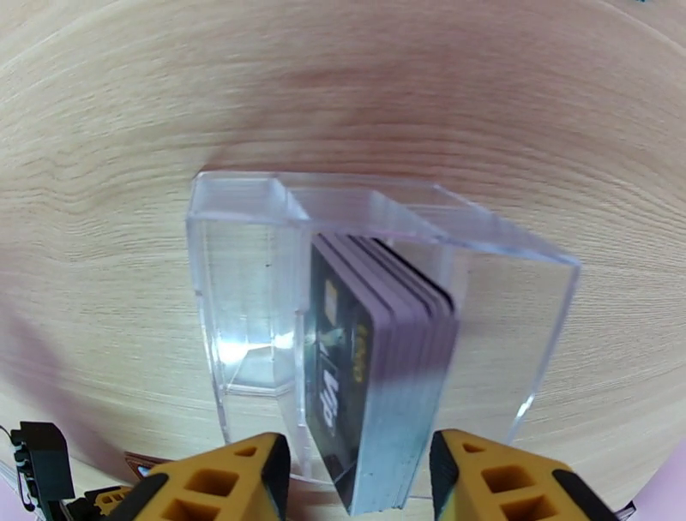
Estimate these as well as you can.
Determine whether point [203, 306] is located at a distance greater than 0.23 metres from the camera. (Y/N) N
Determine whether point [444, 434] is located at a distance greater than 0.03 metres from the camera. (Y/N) Y
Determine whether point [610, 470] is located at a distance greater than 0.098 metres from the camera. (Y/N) Y
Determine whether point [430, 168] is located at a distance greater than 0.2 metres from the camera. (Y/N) N
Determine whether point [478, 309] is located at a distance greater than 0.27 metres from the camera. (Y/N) N
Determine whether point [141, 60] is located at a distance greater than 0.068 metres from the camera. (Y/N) Y
